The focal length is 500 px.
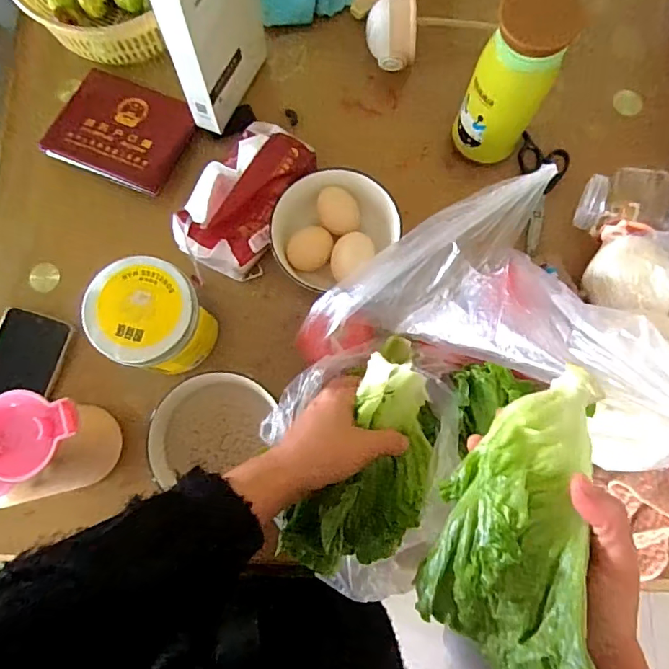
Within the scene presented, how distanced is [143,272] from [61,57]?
0.365 meters

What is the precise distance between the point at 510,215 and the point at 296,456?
0.254 m

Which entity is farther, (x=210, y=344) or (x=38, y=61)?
(x=38, y=61)

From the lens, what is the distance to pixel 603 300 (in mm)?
471

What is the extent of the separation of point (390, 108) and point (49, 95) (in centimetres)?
39.6

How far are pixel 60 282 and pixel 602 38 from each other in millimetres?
696

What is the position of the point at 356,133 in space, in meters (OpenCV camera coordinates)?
(0.026, -0.235, 0.581)

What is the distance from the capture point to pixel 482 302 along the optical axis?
40.2cm

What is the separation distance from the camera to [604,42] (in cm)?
59.9

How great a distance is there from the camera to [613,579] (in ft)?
0.884

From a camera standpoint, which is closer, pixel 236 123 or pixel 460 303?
pixel 460 303

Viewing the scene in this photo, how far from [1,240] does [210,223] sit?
0.249 m

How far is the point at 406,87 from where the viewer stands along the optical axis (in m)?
0.584

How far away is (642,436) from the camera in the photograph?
0.440 m

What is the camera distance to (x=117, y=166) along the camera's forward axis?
542 millimetres

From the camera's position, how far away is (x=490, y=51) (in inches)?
17.29

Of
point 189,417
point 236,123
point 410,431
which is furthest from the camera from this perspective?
point 236,123

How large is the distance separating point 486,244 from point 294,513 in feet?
0.845

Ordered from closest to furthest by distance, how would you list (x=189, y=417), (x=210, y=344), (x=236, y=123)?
1. (x=189, y=417)
2. (x=210, y=344)
3. (x=236, y=123)

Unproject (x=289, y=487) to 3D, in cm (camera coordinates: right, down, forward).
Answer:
(-2.9, 9.9, 32.1)

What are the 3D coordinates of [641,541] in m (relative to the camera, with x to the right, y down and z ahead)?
(0.282, 0.191, 0.457)

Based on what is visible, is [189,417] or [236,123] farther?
[236,123]

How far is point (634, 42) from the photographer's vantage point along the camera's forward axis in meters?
0.598
